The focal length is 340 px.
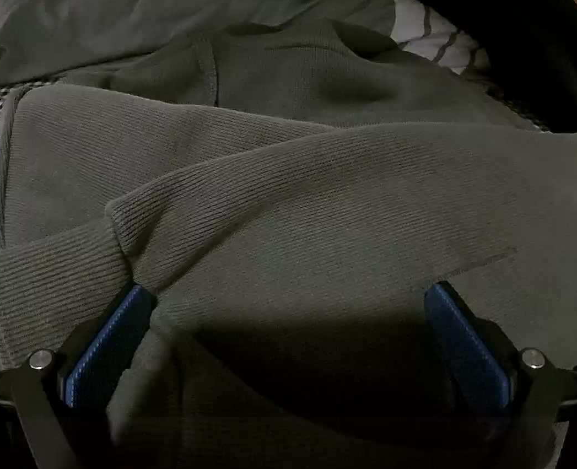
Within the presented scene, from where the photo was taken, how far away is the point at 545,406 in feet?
0.160

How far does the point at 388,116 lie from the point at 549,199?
9.9 centimetres

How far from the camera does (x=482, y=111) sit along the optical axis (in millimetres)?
183

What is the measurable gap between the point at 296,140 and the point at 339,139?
0.016m

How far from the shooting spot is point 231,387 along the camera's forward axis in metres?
0.096

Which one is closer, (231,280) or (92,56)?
(231,280)

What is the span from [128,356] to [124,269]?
0.098ft

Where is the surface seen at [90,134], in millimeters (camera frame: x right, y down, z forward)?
(-83, -40, 121)

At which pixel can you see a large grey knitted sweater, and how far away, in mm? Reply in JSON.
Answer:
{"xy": [320, 206], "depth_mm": 118}

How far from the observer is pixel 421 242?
0.389 feet

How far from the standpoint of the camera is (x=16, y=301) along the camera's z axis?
3.44 inches

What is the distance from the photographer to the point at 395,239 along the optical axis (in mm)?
118

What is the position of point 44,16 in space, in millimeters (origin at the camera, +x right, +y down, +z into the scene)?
(-257, -217, 230)

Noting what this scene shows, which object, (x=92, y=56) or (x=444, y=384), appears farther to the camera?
(x=92, y=56)

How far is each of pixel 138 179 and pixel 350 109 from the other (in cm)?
11.1

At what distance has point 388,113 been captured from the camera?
0.538 feet

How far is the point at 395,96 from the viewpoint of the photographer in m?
0.172
